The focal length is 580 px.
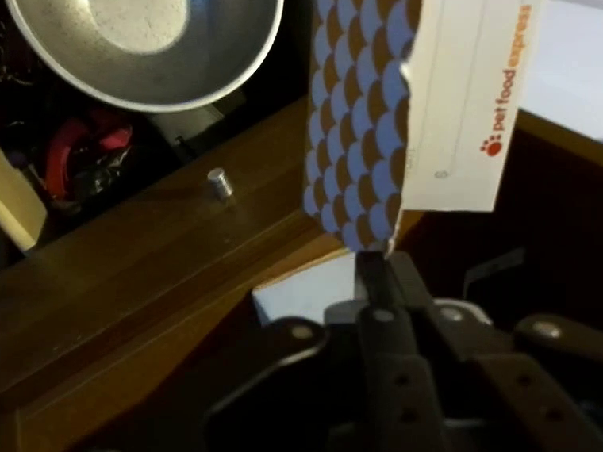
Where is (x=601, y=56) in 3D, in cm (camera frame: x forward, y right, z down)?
(110.5, 55.5, -31.4)

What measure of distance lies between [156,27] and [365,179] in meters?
0.373

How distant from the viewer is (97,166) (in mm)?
507

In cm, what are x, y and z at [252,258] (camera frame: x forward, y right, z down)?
(34.0, -2.9, 1.9)

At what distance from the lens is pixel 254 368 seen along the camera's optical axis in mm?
109

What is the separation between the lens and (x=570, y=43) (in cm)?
117.9

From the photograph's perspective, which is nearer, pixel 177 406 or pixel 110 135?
pixel 177 406

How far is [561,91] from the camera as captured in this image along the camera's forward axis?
3.486 feet

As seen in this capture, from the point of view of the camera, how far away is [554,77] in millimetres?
1103

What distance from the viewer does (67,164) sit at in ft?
1.644

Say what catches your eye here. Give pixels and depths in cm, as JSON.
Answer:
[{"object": "metal bowl", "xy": [138, 3], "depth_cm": 46.5}, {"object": "paper", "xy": [468, 84], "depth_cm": 15.5}]

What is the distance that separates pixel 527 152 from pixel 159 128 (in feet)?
1.024

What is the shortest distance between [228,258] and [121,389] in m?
0.099

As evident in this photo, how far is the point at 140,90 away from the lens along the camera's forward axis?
1.434 feet

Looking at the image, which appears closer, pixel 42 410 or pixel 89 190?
pixel 42 410

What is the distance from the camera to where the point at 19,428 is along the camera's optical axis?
1.025 feet

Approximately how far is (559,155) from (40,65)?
0.405 meters

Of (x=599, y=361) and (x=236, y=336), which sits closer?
(x=599, y=361)
